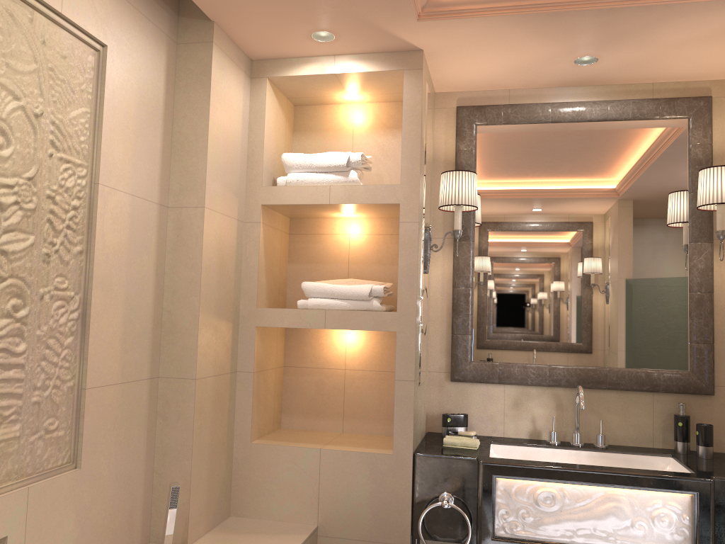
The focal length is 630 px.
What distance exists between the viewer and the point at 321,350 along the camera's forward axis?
2.98 m

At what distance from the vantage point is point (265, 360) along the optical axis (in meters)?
2.78

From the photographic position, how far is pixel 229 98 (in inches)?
100

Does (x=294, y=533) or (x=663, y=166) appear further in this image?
(x=663, y=166)

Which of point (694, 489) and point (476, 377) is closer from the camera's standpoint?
point (694, 489)

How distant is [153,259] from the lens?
7.53 ft

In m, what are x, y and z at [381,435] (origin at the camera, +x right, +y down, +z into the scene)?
(0.09, 0.75, 2.89)

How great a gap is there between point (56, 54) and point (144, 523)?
5.26 ft

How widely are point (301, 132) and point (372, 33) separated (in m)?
0.75

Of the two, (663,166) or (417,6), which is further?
(663,166)

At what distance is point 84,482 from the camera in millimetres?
1931

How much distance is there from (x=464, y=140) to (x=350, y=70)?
67 cm

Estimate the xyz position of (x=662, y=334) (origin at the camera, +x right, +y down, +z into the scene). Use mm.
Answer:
(1321, 276, 2766)

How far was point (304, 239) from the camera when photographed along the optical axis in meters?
3.05

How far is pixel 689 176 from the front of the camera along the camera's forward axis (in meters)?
2.79

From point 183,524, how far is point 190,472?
19cm

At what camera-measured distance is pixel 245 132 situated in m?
2.71

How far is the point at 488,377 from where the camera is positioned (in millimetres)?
2893

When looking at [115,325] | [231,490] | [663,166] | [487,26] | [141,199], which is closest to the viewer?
[115,325]

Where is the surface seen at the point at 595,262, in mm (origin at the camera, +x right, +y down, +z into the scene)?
(1058, -43, 2848)

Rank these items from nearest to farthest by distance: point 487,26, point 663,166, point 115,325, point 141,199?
point 115,325, point 141,199, point 487,26, point 663,166

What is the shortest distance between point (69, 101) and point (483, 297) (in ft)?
6.24

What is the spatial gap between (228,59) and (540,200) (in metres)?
1.52
